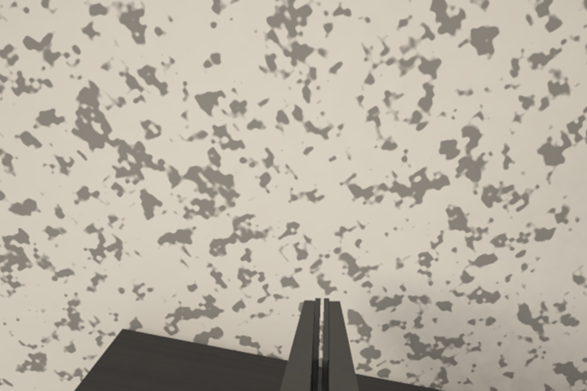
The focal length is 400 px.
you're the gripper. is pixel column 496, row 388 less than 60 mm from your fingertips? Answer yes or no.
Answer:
no
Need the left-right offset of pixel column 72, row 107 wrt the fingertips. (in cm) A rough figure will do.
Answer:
It's 7 cm to the left.
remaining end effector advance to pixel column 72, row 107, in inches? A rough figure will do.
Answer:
That'd be 1 in.
